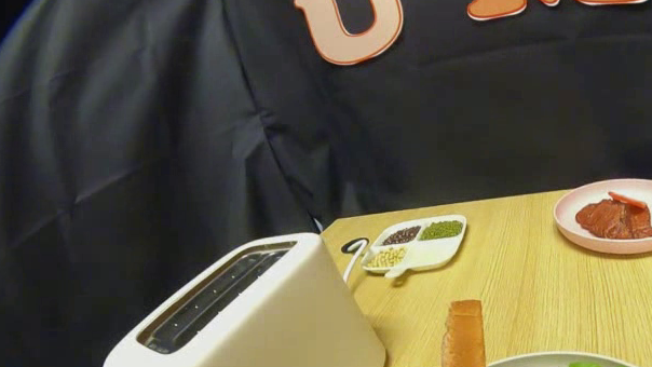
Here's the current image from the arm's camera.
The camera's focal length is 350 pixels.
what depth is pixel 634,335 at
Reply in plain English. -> Looking through the camera, pixel 634,335 is about 18.9 centimeters away.
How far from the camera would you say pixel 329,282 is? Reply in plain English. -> Measured from the camera, pixel 329,282 is 26.3 centimeters away.
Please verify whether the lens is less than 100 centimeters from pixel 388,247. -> Yes
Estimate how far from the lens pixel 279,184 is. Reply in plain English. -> Pixel 279,184 is at a depth of 107.6 centimeters.
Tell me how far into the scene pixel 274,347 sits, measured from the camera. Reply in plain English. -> Judging by eye, pixel 274,347 is 20.2 centimeters from the camera.
